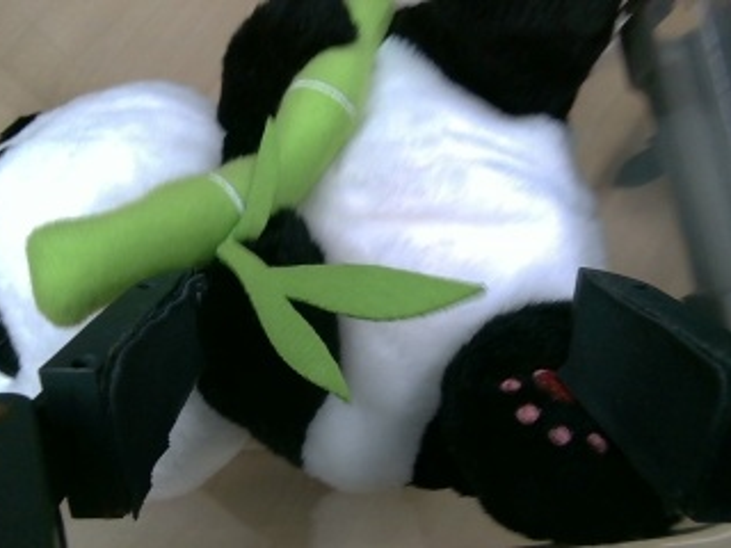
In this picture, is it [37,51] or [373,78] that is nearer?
[373,78]

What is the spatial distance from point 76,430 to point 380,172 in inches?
3.47

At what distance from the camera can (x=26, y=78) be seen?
0.837ft

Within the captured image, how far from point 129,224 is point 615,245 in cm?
21.4

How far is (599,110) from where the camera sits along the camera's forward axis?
0.826 ft

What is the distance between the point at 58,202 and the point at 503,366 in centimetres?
10.8

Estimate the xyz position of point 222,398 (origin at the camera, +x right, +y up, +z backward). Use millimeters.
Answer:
(-36, -31, -123)

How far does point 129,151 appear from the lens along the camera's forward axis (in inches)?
4.82

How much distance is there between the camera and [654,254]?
0.773ft

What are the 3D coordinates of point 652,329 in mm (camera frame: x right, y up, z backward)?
(42, -8, -74)

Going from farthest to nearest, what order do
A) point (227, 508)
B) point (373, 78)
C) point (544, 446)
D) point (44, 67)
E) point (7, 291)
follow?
point (44, 67) → point (227, 508) → point (373, 78) → point (7, 291) → point (544, 446)

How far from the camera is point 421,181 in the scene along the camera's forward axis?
124 millimetres

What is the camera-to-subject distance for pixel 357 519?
8.22 inches

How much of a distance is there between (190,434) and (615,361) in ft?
0.333

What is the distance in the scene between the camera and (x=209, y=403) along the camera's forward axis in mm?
126

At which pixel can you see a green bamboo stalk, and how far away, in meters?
(188, 215), 0.104 meters

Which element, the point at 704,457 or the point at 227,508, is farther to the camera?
the point at 227,508

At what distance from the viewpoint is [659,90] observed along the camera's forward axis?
0.438 ft
